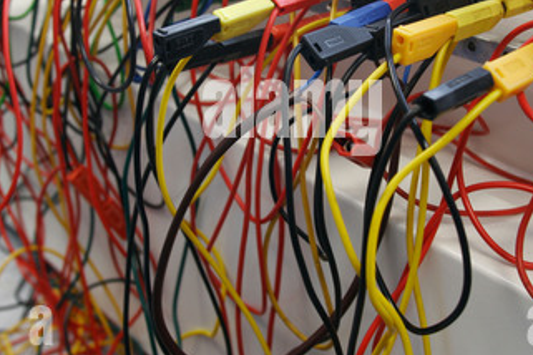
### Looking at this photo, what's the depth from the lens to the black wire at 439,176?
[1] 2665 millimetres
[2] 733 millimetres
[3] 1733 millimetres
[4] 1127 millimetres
2

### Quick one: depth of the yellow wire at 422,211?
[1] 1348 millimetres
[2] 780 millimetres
2

